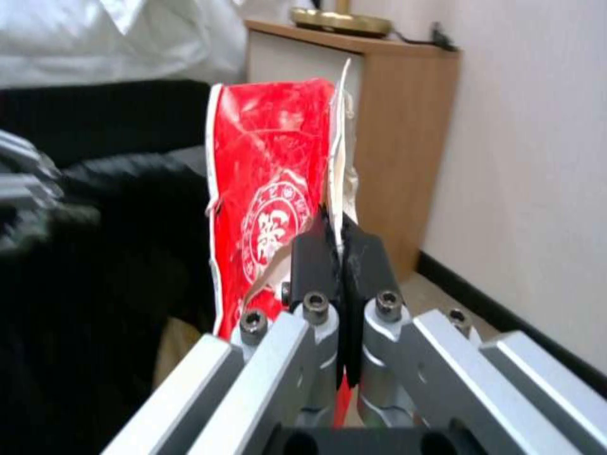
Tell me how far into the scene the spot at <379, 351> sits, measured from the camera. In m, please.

about 0.092 m

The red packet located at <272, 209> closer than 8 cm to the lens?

no

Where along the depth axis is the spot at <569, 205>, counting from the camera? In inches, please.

about 22.4 in

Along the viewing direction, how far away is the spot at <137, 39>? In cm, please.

about 58.7 cm

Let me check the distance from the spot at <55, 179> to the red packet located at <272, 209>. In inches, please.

about 6.8 in

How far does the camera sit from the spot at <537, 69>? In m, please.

about 0.565 m

